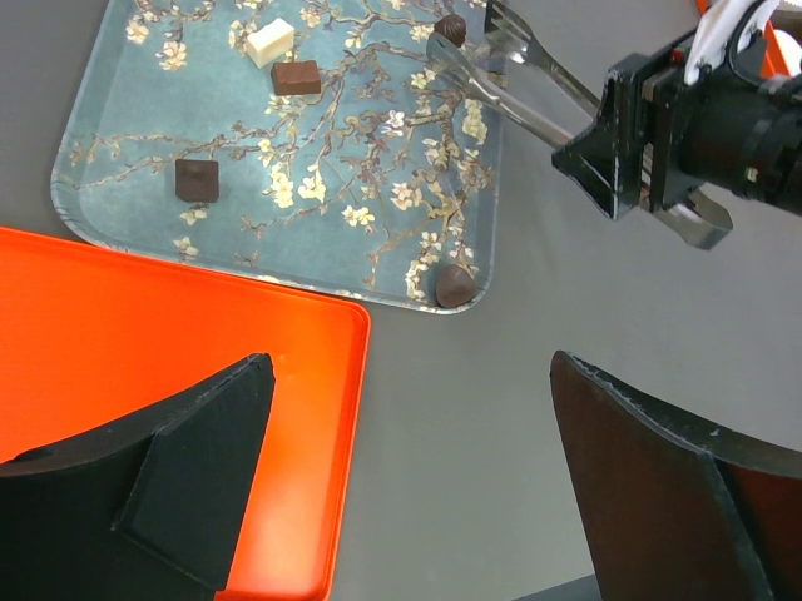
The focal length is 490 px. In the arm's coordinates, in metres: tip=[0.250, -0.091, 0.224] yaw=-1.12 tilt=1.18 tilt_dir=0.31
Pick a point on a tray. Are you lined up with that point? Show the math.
Tray: pixel (389, 159)
Going straight down, the gripper lands at: (316, 409)
Error right in the image ~ 0.046 m
Error up in the image ~ 0.196 m
Image right, in the arm's axes = (cos(yaw), sin(yaw)) = (cos(-1.12), sin(-1.12)) = (0.436, -0.900)
Image up, in the arm's axes = (-sin(yaw), cos(yaw)) = (0.900, 0.436)
Move = error right * image right + error up * image up = 0.046 * (0.436, -0.900) + 0.196 * (0.900, 0.436) = (0.196, 0.044) m
New position = tip + move = (0.250, -0.091) + (0.196, 0.044) = (0.446, -0.047) m
Length of the move = sqrt(0.196**2 + 0.044**2) = 0.201 m
Lined up (within 0.02 m)? 0.201 >= 0.02, so no
